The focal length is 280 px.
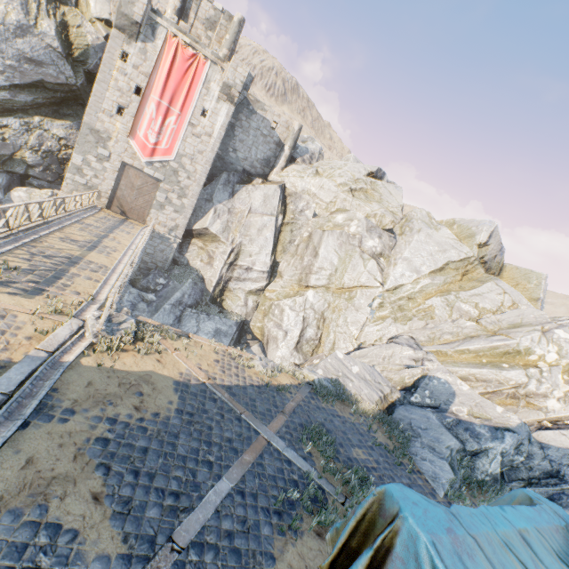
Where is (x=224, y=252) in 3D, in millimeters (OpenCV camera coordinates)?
(-5356, -2896, 25391)

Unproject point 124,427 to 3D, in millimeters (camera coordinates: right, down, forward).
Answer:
(-3201, 2847, 5676)

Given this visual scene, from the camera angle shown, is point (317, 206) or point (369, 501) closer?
point (369, 501)

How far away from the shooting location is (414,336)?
18.1m

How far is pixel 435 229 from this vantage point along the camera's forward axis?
22594 mm

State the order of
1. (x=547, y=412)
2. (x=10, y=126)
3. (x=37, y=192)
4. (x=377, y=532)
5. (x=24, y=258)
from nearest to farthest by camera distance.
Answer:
(x=377, y=532) → (x=24, y=258) → (x=547, y=412) → (x=10, y=126) → (x=37, y=192)

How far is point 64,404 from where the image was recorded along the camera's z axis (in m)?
5.55

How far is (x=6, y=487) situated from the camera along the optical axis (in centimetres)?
397

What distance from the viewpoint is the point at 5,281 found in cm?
810

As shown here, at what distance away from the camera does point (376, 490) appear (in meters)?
2.90

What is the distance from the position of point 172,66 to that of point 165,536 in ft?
87.1

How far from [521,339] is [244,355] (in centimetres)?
1369

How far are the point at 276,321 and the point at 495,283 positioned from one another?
16.0m

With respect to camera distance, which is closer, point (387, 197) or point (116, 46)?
point (116, 46)

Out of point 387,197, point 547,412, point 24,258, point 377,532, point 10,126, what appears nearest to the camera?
point 377,532

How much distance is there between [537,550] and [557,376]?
14.1 m

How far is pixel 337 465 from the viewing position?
748 cm

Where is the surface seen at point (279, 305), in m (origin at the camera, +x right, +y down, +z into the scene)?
(-0.40, 1.69, 23.03)

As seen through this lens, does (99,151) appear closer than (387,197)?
Yes

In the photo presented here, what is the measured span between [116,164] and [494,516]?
2681 cm

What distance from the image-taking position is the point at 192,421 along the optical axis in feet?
21.7

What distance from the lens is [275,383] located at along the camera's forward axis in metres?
9.91

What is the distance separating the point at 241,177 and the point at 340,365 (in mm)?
21730
